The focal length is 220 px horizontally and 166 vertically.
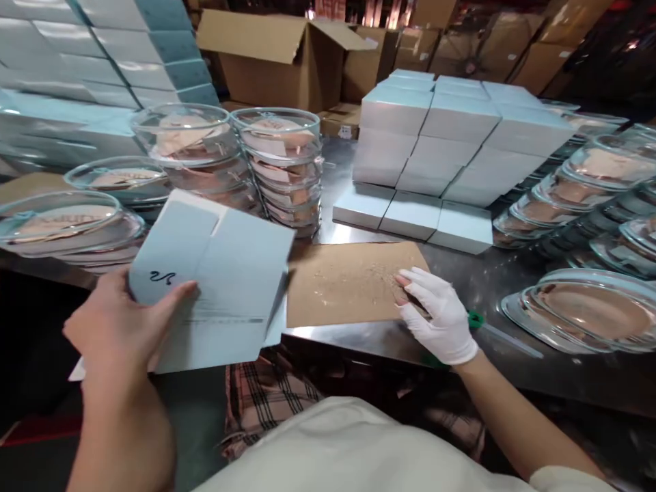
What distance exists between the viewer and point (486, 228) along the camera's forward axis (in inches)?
21.07

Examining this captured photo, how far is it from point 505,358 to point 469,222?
0.403 metres

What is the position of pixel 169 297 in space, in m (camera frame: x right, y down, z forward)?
(-0.189, 0.081, 0.274)

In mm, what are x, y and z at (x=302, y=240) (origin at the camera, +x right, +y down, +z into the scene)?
(-67, -20, 583)

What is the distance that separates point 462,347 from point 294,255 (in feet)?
1.316

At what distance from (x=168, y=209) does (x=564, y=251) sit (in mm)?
835

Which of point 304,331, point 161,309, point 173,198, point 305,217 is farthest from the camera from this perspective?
point 305,217

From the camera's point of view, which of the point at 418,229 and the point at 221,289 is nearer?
the point at 221,289

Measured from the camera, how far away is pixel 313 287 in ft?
1.535

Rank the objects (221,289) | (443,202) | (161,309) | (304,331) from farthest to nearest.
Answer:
(443,202)
(304,331)
(221,289)
(161,309)

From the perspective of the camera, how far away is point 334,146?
105.3 centimetres

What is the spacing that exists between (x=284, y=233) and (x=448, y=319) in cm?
31.3

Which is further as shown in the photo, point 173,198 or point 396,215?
point 396,215

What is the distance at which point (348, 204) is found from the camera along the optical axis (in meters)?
0.585

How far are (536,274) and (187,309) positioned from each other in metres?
0.757

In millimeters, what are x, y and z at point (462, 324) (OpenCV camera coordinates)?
(164, 126, 251)

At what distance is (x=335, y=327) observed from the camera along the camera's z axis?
1.369 feet

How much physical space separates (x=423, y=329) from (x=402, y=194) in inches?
19.90

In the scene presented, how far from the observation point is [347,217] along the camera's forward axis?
589 millimetres

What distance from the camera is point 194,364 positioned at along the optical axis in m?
0.305

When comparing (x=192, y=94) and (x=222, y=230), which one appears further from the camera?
(x=192, y=94)

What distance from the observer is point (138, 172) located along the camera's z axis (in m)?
0.456

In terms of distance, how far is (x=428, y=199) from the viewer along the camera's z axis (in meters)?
0.610
